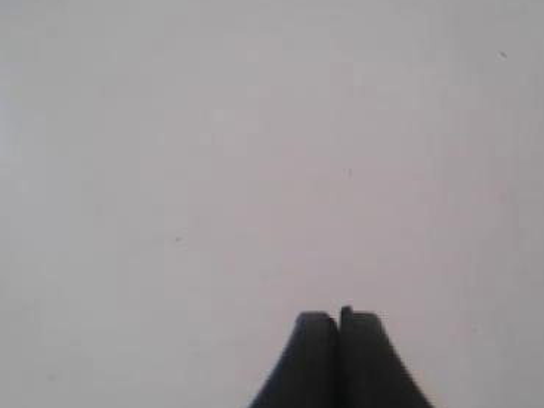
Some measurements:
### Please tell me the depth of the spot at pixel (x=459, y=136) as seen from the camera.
13.7 in

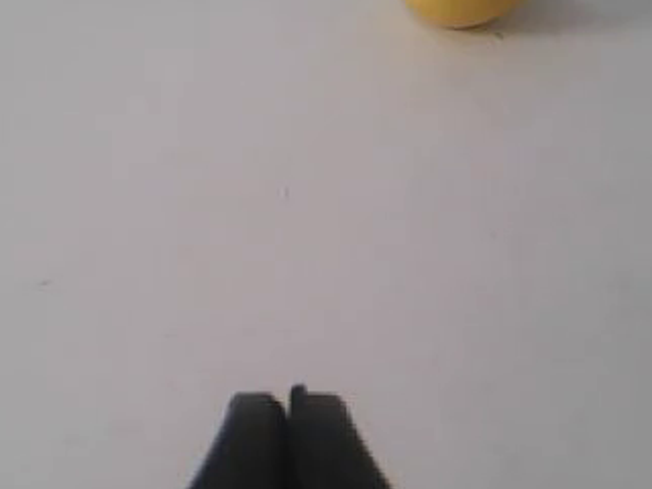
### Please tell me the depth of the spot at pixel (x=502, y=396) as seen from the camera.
11.0 in

